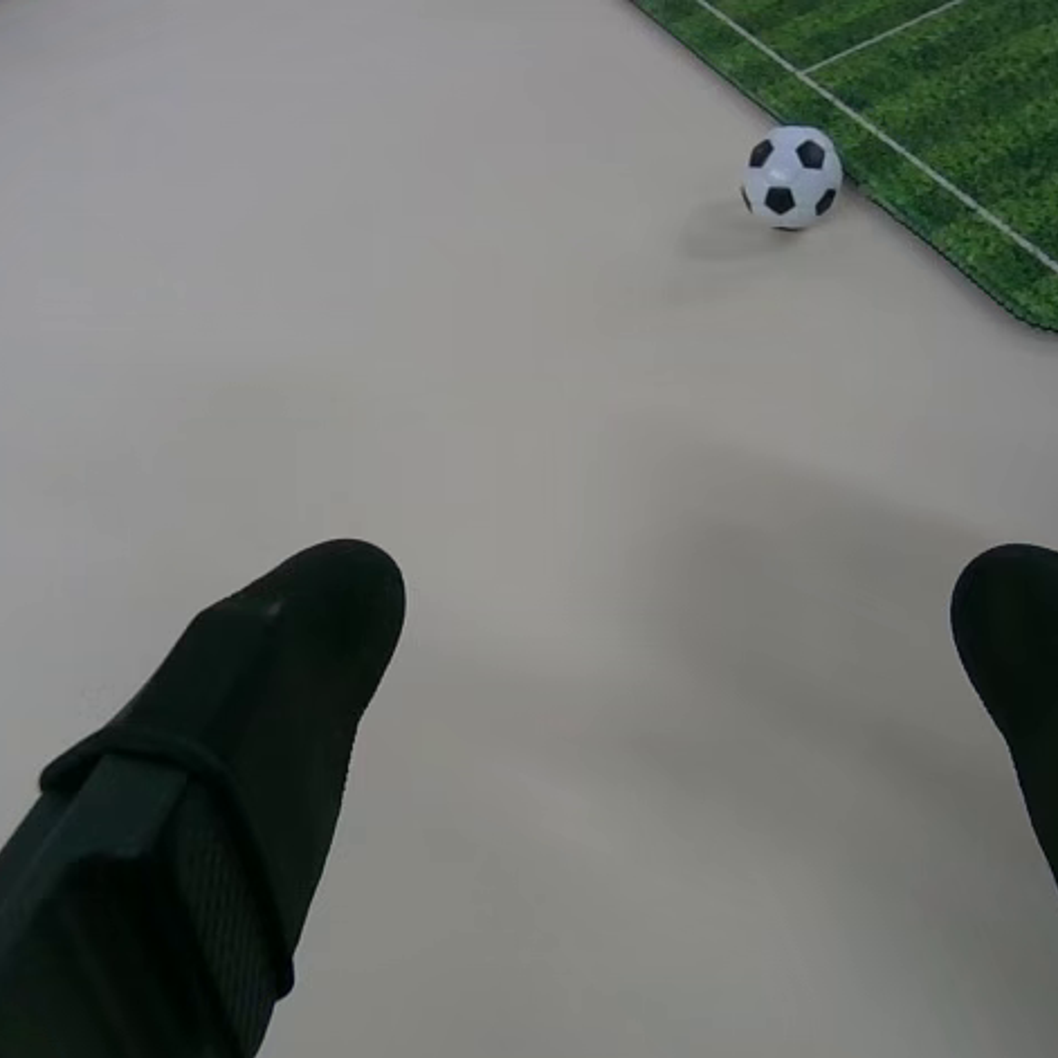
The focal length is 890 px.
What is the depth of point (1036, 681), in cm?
8.8
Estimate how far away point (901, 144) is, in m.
0.23
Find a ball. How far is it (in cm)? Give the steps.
Location: (794, 178)
Edges: (792, 126), (792, 230)
Size in pixels = 230 - 126 = 104 px
Physical size ≈ 2.6 cm
Distance from the camera = focal length * physical size / size in pixels = 890 * 2.6 / 104 = 22.2 cm
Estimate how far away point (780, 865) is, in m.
0.12
